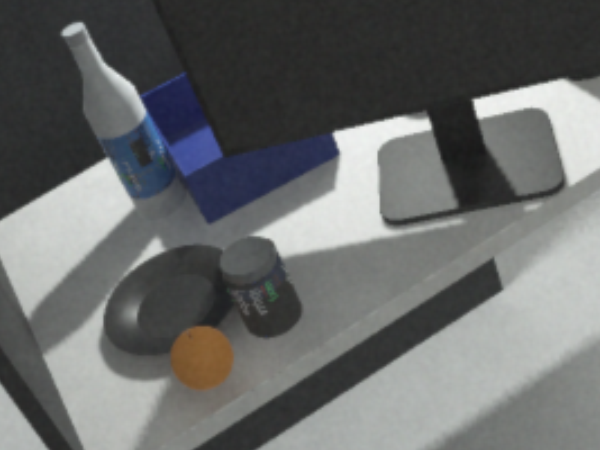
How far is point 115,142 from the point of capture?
4.324ft

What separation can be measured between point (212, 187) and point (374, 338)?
978 millimetres

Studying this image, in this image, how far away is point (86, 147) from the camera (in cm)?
167.4

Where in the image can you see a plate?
(167, 300)

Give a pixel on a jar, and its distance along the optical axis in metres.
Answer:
(259,286), 1.110 metres

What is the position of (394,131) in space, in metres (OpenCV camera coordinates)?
(0.128, -0.128, 1.388)

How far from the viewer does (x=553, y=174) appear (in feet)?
3.982

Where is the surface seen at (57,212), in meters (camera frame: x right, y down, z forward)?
(-0.370, -0.018, 1.498)

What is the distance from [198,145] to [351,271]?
0.407 m

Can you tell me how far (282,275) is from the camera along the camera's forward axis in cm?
112.8

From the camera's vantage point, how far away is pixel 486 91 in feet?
3.946

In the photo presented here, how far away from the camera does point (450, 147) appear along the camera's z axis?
4.171 ft

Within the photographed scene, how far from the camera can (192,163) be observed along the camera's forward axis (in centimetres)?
147.9

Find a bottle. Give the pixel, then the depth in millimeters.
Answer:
(124, 131), 1309 millimeters

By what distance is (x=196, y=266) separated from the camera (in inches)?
50.79
